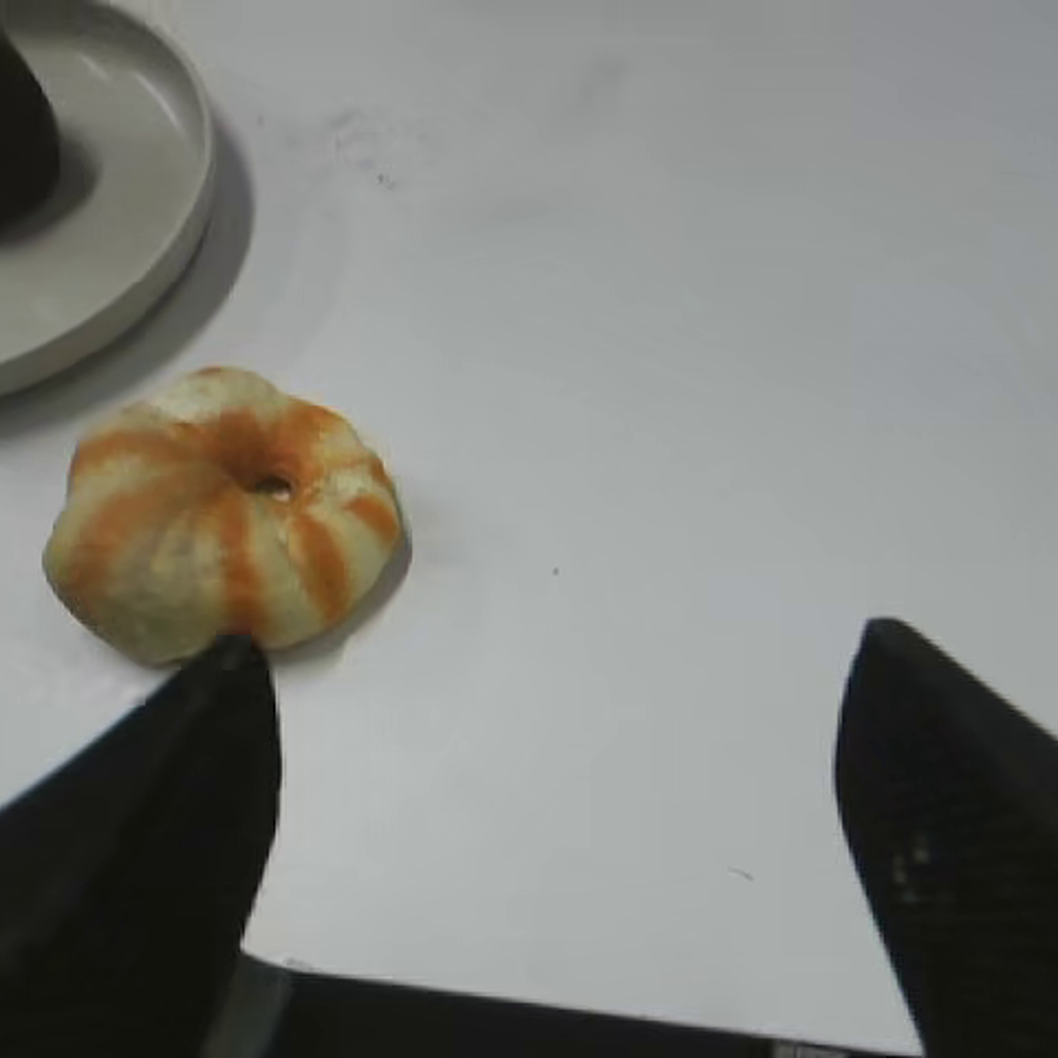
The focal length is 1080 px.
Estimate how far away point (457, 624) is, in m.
0.349
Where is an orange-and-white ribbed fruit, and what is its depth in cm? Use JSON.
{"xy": [228, 545], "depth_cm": 31.7}
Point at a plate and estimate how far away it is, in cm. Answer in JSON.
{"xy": [109, 245], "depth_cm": 42.2}
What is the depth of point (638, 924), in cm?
30.2
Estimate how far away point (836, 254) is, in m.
0.422
